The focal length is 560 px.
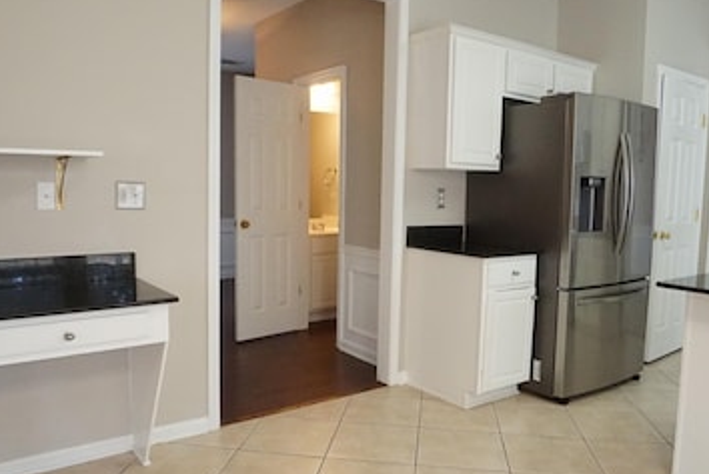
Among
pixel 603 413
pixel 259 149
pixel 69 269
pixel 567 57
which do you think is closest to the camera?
pixel 69 269

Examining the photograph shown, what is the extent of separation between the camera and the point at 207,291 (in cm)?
279

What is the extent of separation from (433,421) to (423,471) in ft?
1.84

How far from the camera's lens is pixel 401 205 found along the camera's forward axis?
3.51 m

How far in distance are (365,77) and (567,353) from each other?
2342mm

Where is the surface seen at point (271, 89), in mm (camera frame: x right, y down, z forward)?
(-682, -1213, 4647)

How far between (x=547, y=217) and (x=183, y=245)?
2037mm

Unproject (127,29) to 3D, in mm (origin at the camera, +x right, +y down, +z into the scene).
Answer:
(-1009, -921, 2523)

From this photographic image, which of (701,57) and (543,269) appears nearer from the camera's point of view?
(543,269)

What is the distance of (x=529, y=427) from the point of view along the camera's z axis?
2970mm

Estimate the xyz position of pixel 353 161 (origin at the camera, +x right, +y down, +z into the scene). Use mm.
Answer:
(-6, -563, 4196)

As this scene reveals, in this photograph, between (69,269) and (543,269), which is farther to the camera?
(543,269)

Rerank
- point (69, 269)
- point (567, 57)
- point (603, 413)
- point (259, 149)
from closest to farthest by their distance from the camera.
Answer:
point (69, 269), point (603, 413), point (567, 57), point (259, 149)

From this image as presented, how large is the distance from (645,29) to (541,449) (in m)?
2.84

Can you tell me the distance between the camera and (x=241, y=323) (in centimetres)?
455

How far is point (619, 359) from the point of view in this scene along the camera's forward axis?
11.4 feet

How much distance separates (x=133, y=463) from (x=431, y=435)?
4.74 feet

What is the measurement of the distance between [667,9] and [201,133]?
3337 millimetres

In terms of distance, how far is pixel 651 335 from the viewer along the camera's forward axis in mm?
4025

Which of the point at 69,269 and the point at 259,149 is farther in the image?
the point at 259,149

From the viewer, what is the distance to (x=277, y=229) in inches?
186

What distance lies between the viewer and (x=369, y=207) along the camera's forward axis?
4.07 meters

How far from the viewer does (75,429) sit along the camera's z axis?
2.50m
